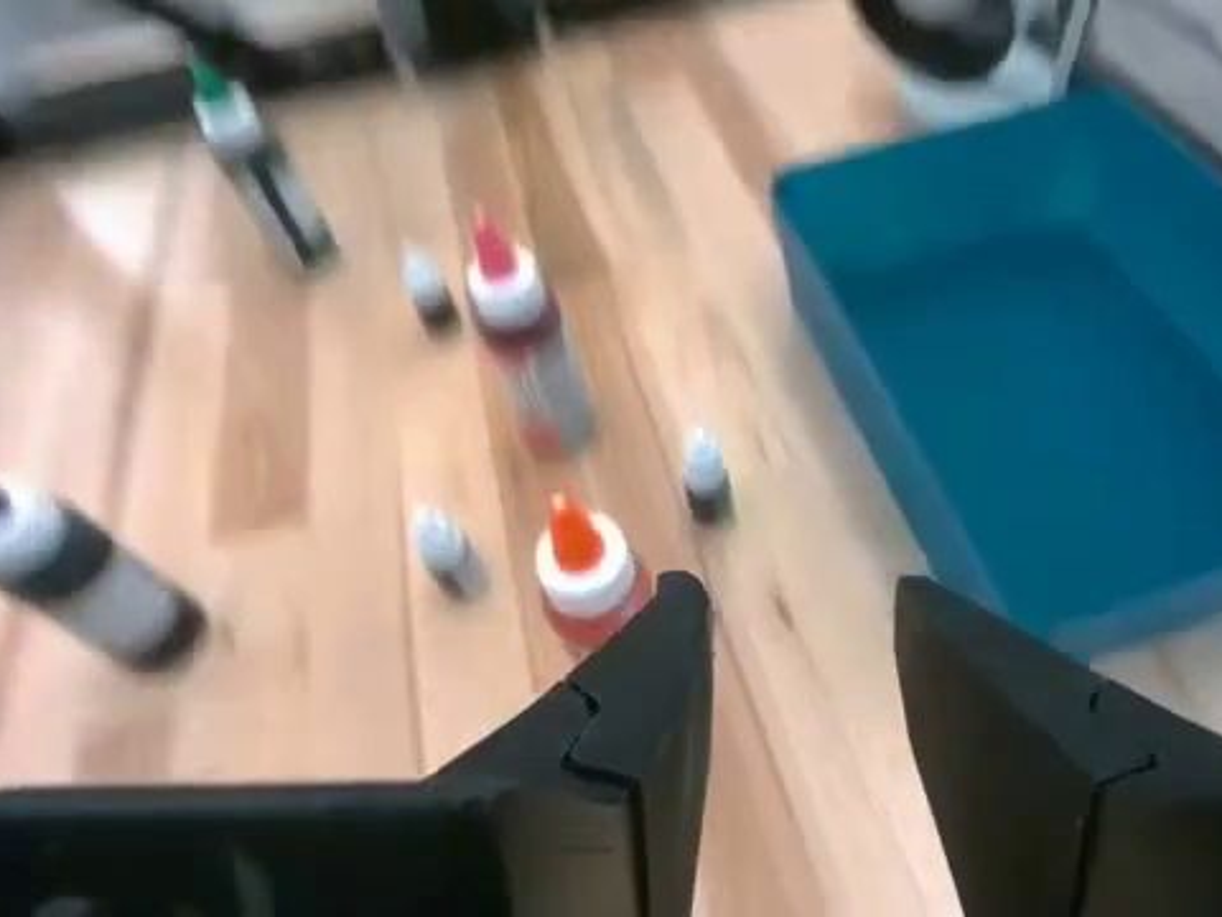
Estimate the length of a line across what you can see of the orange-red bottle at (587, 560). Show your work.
Actual span ≈ 3.0 cm
Opposite edges: (545, 604), (618, 530)
Span in the image = √((618 - 545)² + (604 - 530)²) = 104 px
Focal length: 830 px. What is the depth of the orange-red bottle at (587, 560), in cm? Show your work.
Depth = focal length · actual span / span in the image = 830 · 3.0 / 104 = 23.9 cm
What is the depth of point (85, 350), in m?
0.461
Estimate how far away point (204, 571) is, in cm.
36.4
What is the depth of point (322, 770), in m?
0.307
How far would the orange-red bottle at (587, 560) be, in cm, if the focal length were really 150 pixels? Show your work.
Depth = focal length · actual span / span in the image = 150 · 3.0 / 104 = 4.3 cm
